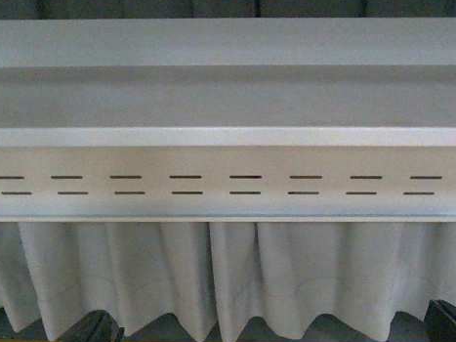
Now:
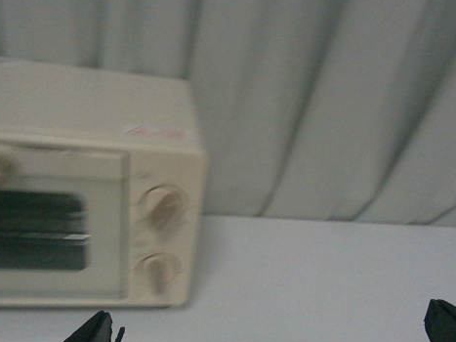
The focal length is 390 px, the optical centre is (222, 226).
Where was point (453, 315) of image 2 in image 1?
on the gripper
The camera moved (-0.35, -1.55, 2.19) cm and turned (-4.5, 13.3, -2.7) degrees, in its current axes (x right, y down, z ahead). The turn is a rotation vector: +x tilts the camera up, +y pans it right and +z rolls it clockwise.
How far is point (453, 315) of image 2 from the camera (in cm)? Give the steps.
Same point in image 1: it moves with the camera, so can't triangulate
Depth ≈ 9.0 cm
